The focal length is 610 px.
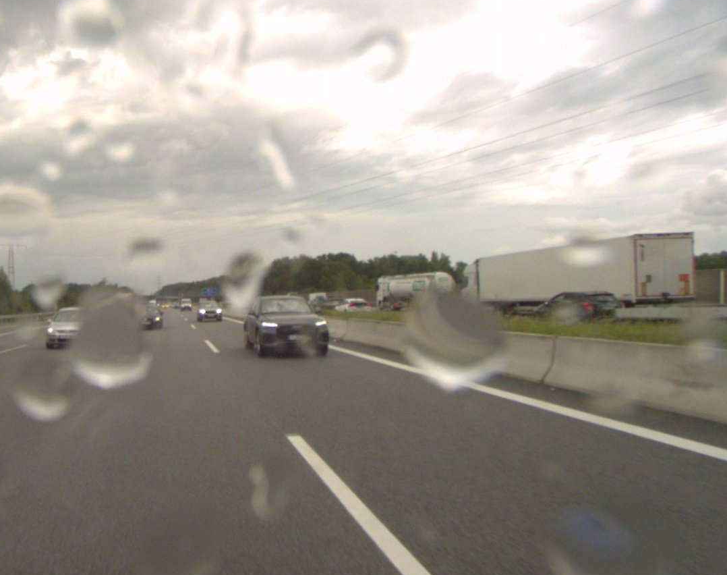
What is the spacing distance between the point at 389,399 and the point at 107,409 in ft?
14.8

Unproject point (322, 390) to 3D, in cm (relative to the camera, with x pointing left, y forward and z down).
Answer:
(85, 1134, 186)

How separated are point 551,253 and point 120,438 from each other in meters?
32.6

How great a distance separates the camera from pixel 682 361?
358 inches

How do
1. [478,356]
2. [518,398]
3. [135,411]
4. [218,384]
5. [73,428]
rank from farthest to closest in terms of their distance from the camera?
1. [478,356]
2. [218,384]
3. [518,398]
4. [135,411]
5. [73,428]

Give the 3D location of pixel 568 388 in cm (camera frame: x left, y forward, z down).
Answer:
(-288, 1091, 159)

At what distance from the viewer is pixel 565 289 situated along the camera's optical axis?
35962 mm

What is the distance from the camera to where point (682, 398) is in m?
9.05

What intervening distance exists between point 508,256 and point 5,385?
33.7m

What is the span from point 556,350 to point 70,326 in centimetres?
1569

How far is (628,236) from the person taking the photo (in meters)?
31.9

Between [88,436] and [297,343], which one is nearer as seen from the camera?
[88,436]

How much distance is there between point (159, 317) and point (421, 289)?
3525 cm

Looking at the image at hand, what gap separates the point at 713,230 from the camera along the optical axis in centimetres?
3103

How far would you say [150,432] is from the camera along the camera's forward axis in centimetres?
726

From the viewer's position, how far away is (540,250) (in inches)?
1493

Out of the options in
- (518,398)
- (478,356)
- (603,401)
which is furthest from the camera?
(478,356)

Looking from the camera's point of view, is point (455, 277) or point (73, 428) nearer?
point (73, 428)

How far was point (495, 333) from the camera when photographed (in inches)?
548

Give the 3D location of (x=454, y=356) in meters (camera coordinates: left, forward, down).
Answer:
(-1.73, 14.79, 1.53)

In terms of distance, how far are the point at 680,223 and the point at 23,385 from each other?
27.5 m

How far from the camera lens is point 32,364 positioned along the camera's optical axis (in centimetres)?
1493

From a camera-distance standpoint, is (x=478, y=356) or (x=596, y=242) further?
(x=596, y=242)
